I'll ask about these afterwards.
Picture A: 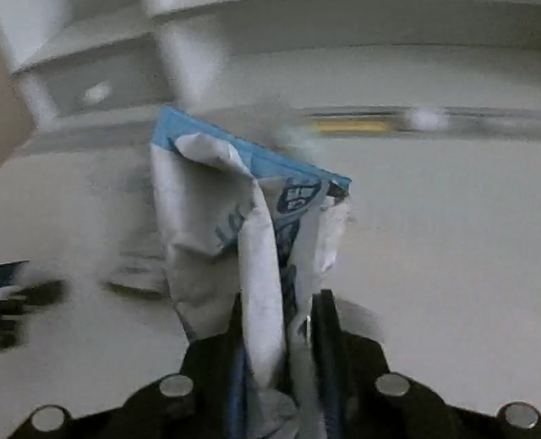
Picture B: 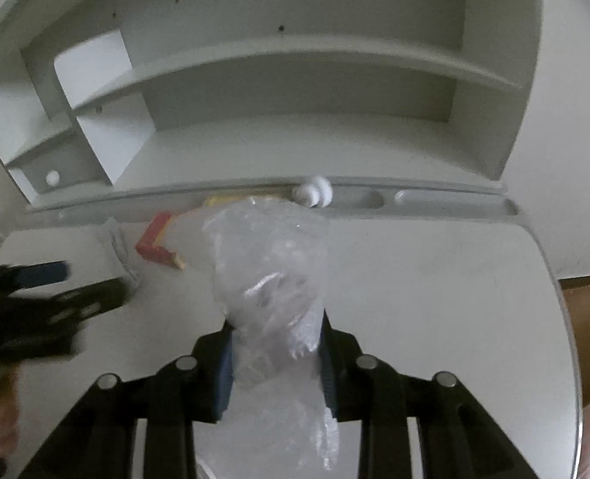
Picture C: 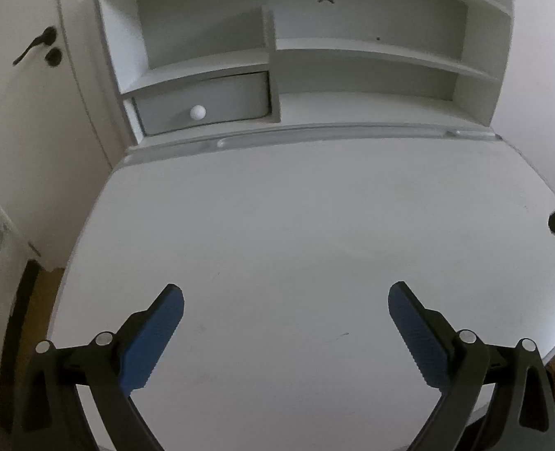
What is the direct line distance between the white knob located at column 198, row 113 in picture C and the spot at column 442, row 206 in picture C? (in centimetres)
I get 39.2 cm.
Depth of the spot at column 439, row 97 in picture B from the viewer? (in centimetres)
It's 33.4 cm away.
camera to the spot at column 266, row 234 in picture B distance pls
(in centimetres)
Looks like 11.4 cm.
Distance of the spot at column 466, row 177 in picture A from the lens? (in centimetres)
It's 32.4 cm away.
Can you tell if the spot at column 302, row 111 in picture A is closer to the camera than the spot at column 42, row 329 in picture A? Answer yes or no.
No.
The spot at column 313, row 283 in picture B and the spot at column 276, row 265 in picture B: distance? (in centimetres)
It comes to 1.7 cm.
